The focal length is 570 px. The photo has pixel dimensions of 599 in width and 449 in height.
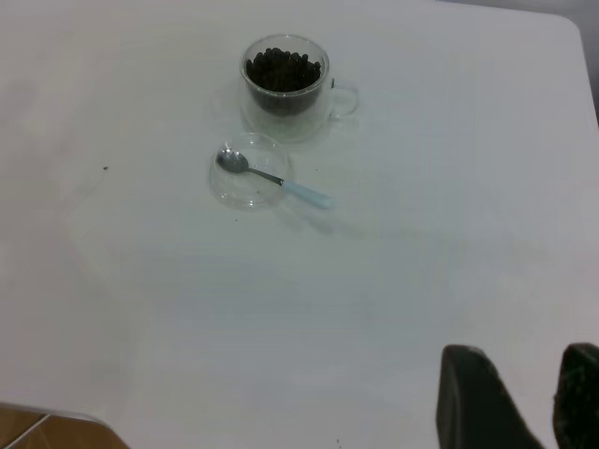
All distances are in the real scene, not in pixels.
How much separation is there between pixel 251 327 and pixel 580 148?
0.394 m

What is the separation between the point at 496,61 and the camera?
0.667 meters

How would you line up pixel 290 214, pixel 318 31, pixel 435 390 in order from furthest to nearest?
pixel 318 31, pixel 290 214, pixel 435 390

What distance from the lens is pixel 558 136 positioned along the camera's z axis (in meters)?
0.610

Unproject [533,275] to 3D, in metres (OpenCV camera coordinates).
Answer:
(0.216, 0.042, 0.522)

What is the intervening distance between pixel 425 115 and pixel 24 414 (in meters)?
0.478

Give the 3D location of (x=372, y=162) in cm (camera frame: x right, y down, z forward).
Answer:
(8.0, -7.0, 58.8)

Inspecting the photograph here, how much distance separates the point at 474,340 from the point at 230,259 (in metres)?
0.225

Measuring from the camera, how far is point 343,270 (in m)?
0.521

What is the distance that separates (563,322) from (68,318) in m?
0.427

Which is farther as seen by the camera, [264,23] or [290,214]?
[264,23]

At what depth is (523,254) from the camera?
533 millimetres

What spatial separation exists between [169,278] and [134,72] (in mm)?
267

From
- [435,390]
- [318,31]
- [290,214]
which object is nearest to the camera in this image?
[435,390]

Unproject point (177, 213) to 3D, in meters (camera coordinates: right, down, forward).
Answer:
(-0.113, -0.016, 0.550)

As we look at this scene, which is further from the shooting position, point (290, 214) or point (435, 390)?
point (290, 214)

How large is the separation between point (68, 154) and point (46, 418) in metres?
0.262

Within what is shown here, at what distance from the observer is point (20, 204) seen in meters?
0.550

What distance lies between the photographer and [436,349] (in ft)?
1.588

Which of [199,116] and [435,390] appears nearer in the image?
[435,390]

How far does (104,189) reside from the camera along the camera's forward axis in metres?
0.562

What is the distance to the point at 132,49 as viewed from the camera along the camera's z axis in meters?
0.666

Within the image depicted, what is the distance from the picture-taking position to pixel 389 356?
48.0cm
